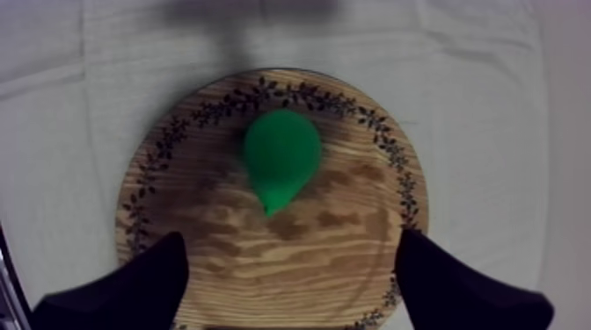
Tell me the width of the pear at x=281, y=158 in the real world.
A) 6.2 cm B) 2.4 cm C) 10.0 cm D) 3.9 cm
A
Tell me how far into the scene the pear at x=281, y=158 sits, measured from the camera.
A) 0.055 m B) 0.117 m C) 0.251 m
C
